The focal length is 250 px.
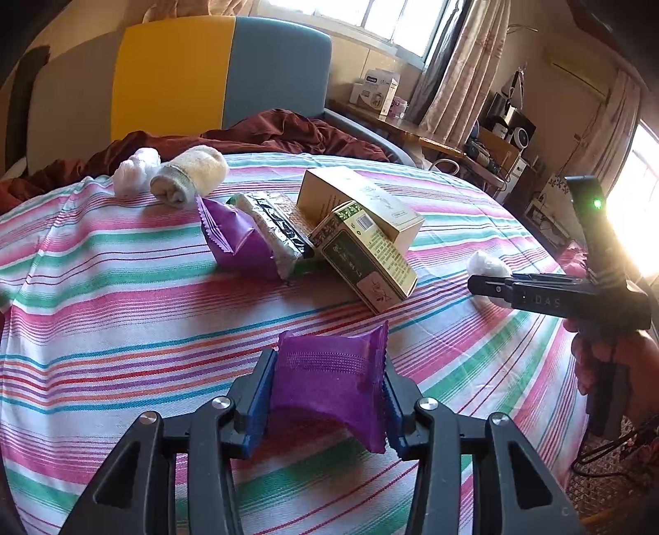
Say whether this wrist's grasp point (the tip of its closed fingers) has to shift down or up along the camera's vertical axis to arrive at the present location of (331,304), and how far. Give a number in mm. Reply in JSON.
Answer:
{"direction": "up", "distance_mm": 23}

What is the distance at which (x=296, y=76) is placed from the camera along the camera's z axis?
25.44 inches

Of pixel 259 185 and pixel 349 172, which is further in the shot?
pixel 259 185

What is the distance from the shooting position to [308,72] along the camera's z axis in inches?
25.70

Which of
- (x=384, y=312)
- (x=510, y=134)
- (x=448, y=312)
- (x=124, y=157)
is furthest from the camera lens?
(x=510, y=134)

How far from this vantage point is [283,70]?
0.611 meters

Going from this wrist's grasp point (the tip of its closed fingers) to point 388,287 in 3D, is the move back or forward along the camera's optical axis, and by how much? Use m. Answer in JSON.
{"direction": "forward", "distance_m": 0.023}

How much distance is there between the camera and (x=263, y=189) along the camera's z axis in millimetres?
251

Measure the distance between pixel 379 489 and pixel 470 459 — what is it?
0.201 ft

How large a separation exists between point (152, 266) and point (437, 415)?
0.593ft

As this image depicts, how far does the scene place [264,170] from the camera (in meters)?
0.283

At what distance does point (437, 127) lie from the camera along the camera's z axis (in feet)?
4.100

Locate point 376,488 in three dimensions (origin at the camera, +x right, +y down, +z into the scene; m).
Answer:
(0.025, 0.097, 0.092)

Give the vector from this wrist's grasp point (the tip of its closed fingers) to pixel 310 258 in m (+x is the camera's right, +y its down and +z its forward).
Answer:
(-0.009, -0.054, 0.038)

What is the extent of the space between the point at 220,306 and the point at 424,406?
12.1 cm

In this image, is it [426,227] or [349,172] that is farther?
[426,227]

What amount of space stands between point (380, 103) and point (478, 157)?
32.74 inches

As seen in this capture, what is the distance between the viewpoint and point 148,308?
12.5 centimetres

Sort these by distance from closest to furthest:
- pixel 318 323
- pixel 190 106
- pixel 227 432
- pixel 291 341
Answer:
pixel 227 432 < pixel 291 341 < pixel 318 323 < pixel 190 106

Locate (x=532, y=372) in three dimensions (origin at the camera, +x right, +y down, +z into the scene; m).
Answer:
(0.199, 0.081, 0.171)

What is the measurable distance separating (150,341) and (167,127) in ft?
2.574

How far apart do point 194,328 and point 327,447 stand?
0.310ft

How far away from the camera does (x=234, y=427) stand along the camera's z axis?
0.218ft

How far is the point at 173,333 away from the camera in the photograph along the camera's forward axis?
121 millimetres

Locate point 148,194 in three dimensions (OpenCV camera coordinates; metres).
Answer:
(-0.175, -0.093, 0.196)

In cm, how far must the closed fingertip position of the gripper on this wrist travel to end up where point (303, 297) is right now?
4.6
